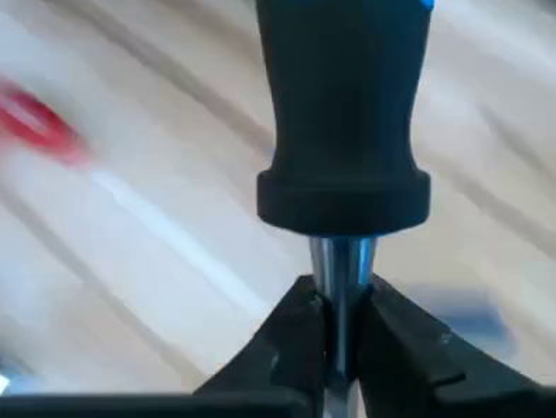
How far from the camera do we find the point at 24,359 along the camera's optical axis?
0.234m

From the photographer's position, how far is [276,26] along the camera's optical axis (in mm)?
83

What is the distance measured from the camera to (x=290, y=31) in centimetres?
8.1

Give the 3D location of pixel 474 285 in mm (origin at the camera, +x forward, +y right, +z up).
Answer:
(236, 103, -40)

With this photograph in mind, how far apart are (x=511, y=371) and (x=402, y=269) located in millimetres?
181

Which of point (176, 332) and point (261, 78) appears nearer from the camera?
point (176, 332)

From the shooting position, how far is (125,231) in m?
0.256

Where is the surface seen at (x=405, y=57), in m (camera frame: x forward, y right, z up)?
(0.081, 0.023, 0.027)

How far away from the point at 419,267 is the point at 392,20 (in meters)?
0.183

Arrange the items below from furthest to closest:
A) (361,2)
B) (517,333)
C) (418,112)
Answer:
(418,112)
(517,333)
(361,2)

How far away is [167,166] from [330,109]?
0.199m

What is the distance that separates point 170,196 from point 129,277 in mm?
50

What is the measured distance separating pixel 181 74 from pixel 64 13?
0.319ft

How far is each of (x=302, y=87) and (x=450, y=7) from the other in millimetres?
265

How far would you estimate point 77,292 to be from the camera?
24.5 cm

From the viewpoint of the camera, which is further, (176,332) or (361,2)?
(176,332)

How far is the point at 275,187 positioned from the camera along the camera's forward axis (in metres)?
0.089

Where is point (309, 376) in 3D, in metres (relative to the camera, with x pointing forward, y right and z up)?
(0.062, 0.004, -0.023)

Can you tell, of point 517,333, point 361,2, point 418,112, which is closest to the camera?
point 361,2

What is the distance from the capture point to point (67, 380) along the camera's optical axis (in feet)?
0.754

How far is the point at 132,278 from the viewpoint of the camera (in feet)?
0.808

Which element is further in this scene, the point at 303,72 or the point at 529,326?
the point at 529,326

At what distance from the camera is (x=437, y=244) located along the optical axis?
0.244 metres
